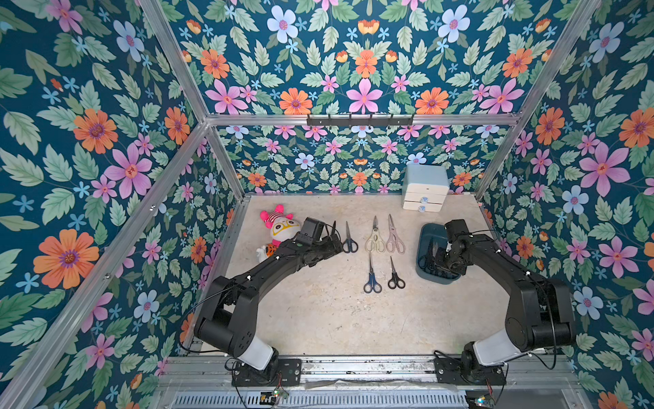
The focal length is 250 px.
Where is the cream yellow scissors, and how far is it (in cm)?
(375, 242), 104.1 cm
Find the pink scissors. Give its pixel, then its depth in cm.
(394, 243), 105.2 cm
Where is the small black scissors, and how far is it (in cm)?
(395, 281), 93.8 cm
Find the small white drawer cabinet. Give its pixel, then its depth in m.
(424, 187), 1.060 m
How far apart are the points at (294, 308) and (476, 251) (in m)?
0.619
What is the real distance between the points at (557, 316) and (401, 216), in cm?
74.0
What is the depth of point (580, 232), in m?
0.737
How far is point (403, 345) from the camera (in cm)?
80.7
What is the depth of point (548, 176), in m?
0.845
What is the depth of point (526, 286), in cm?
46.6
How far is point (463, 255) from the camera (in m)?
0.675
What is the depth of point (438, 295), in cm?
91.6
